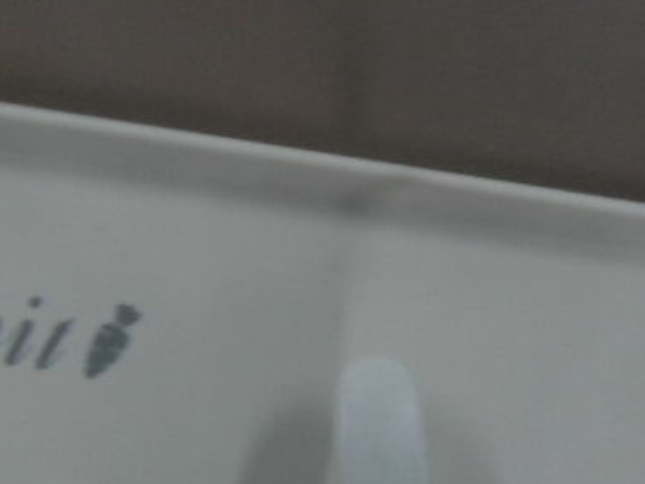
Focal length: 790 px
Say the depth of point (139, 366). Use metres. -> approximately 0.171 m
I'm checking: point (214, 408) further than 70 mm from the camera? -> yep
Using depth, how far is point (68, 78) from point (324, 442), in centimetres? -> approximately 9.8 cm
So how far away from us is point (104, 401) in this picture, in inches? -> approximately 6.7 in
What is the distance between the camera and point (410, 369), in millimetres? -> approximately 176 mm
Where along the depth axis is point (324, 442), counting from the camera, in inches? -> approximately 6.9 in
